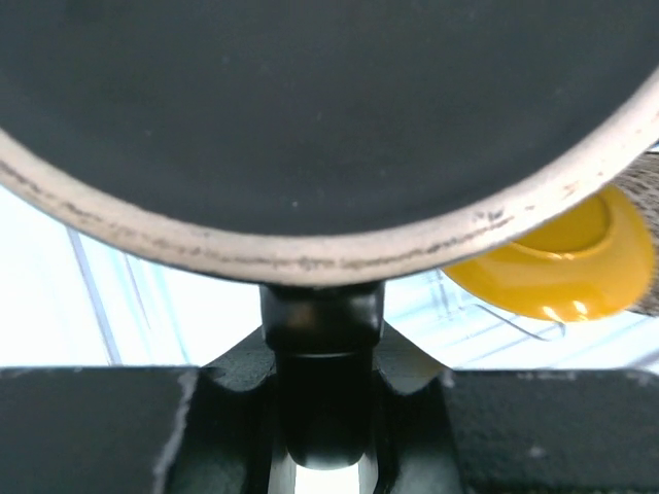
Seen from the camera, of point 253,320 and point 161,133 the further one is point 253,320.
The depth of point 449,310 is three hundred twenty-five millimetres.
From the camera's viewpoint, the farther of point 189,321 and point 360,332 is point 189,321.
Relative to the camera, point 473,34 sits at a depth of sixty-four millimetres.
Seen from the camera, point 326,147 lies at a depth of sixty-five millimetres.
